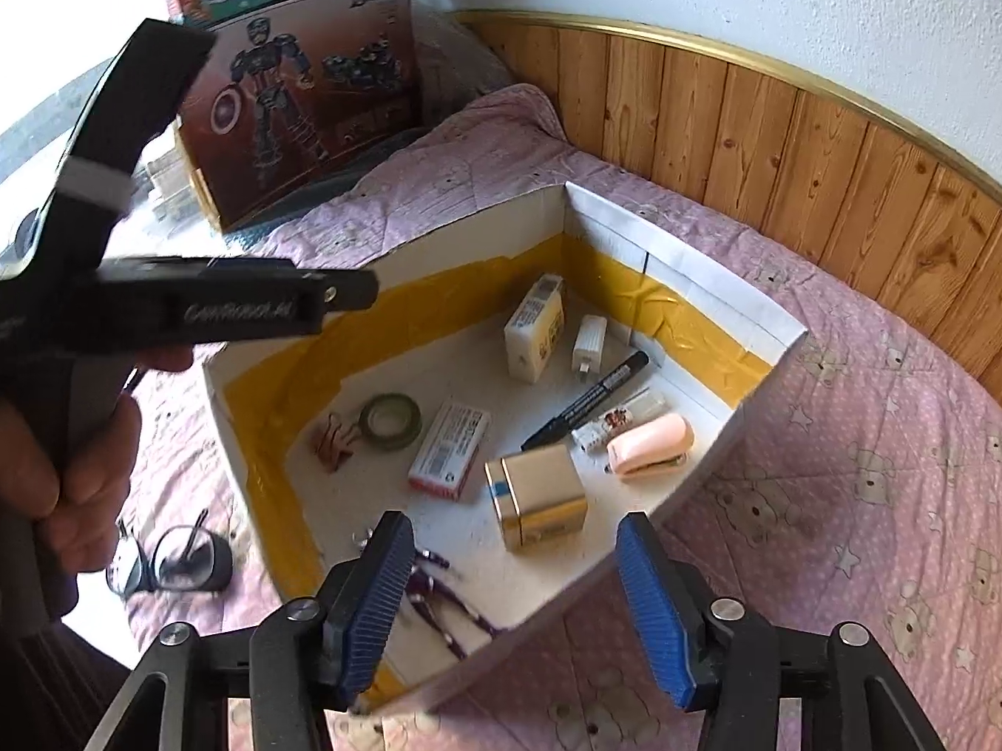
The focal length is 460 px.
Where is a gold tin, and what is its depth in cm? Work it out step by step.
Location: (540, 501)
Opposite edges: (494, 508), (582, 483)
Size in the image = √((582 − 494)² + (508 − 483)²) = 91 px
Physical size ≈ 5.2 cm
Depth = focal length × physical size / size in the image = 460 × 5.2 / 91 = 26.3 cm
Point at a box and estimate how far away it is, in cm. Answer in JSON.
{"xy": [699, 287], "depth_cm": 28.6}
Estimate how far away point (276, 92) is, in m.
0.503
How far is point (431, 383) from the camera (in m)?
0.367
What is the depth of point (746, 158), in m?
0.459
